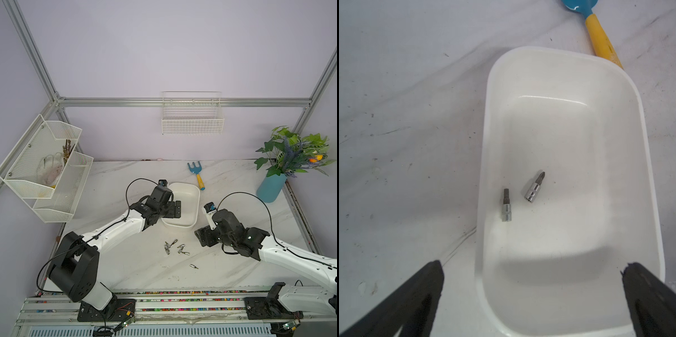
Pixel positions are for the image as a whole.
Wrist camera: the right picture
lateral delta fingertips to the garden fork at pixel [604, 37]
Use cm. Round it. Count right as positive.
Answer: +10
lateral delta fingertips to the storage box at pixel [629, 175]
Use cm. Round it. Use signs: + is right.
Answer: +11
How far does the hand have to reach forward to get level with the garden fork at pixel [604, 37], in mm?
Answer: 263
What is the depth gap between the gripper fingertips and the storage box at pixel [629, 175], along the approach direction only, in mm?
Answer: 123
